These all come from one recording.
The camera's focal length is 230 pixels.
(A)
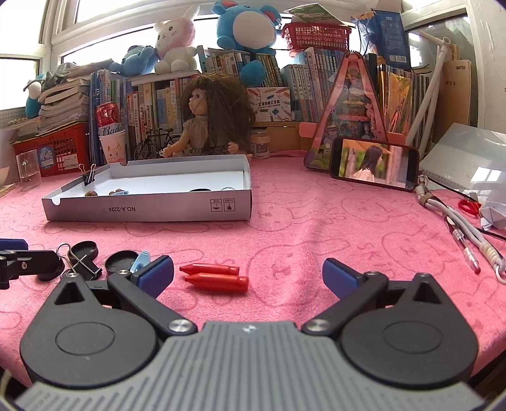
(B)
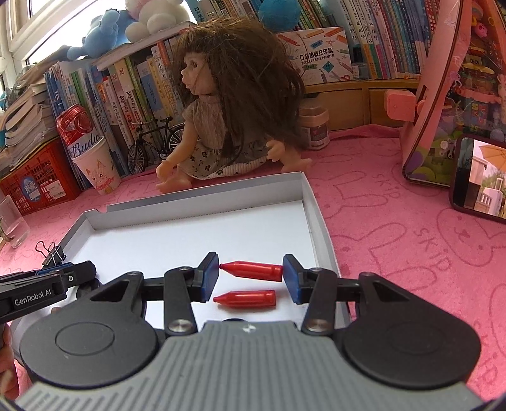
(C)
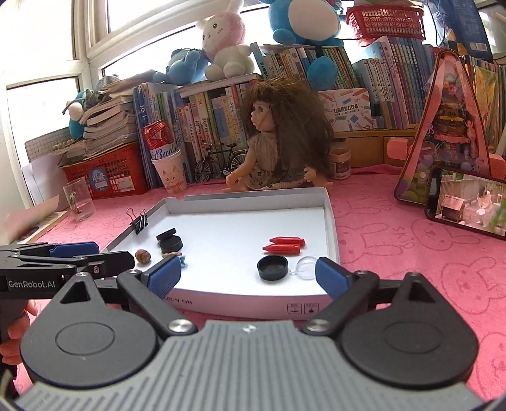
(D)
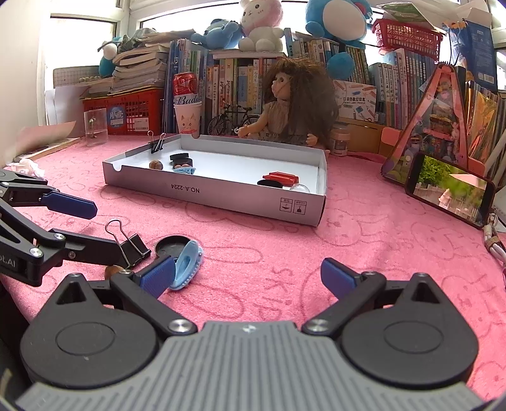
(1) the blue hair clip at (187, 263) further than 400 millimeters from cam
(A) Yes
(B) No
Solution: B
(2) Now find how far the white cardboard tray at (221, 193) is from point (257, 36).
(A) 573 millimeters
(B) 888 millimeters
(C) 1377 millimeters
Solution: A
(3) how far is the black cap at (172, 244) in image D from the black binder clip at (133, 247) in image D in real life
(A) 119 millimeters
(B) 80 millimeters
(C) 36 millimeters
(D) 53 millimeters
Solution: C
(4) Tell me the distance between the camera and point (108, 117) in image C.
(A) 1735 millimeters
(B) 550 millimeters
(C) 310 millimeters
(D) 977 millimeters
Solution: B
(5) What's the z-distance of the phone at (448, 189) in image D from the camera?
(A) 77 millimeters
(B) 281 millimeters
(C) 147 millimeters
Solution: B
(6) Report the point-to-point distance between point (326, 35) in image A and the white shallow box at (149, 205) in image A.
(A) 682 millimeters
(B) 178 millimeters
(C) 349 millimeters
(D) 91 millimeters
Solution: A
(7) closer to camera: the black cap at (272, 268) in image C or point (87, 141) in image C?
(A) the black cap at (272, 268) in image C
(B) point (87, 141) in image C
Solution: A
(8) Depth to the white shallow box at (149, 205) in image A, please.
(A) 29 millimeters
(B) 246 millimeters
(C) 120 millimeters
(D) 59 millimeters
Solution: B
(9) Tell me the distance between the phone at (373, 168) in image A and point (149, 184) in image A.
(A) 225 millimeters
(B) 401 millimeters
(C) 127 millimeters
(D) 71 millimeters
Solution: B
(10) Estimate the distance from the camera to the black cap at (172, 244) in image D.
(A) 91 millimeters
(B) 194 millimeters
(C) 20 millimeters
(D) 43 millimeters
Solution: B
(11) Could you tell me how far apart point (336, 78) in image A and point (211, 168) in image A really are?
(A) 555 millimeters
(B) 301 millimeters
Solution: B
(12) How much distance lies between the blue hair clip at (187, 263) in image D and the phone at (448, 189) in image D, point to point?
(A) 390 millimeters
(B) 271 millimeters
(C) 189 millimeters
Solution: A
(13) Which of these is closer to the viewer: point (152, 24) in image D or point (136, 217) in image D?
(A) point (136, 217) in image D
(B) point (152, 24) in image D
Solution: A
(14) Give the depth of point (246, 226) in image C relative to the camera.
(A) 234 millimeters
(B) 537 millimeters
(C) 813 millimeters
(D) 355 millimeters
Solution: D
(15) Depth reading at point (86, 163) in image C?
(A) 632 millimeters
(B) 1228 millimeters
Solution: A
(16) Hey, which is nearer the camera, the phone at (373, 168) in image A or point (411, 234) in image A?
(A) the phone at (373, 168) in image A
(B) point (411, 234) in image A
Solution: B
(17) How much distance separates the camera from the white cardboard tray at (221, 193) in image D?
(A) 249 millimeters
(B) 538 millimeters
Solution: A
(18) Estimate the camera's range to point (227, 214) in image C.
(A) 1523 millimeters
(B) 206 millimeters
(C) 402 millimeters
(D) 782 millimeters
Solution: C
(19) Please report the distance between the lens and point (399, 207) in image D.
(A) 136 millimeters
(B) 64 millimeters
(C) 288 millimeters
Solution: C
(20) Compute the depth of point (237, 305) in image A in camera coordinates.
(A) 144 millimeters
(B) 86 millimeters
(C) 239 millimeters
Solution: A
